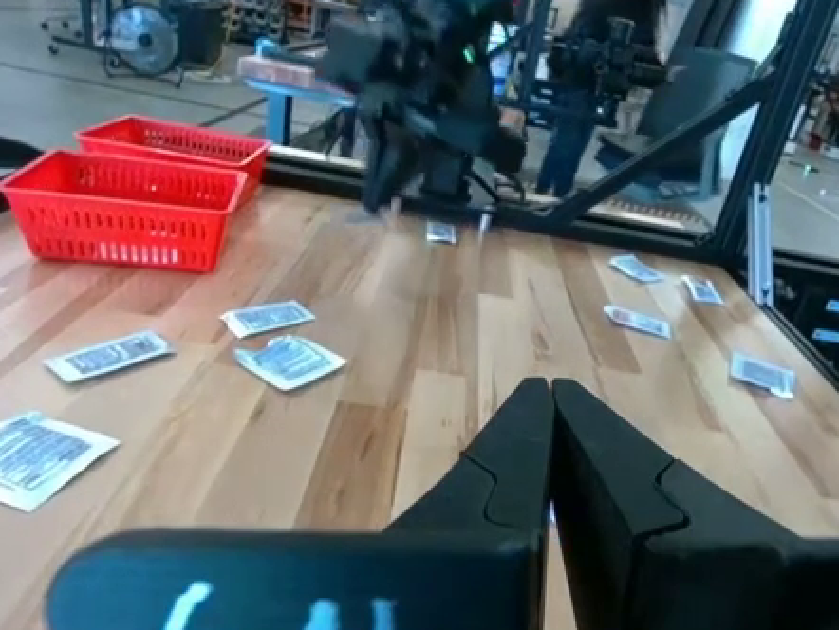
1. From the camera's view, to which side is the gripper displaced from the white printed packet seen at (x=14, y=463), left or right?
right
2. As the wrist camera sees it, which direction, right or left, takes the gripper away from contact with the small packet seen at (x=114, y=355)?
right
